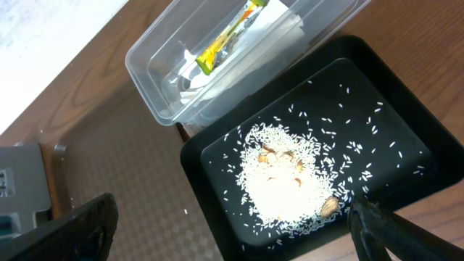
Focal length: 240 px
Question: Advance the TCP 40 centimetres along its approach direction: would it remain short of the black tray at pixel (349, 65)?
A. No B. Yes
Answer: A

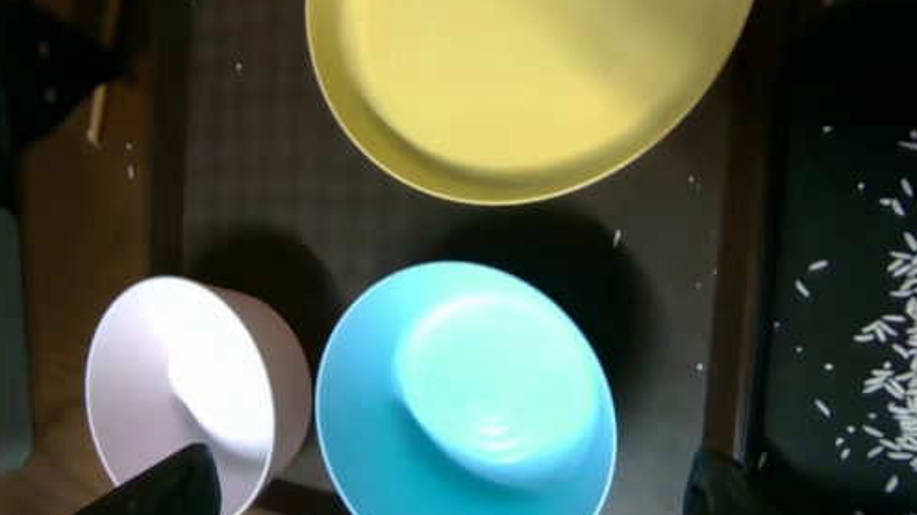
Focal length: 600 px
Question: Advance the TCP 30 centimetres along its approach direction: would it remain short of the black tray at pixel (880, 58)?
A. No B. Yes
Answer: A

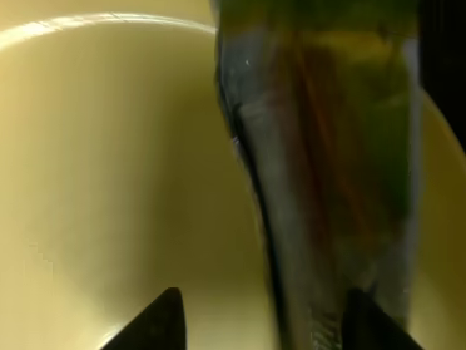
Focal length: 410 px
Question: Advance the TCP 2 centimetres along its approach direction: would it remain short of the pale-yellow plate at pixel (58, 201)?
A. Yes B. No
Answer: A

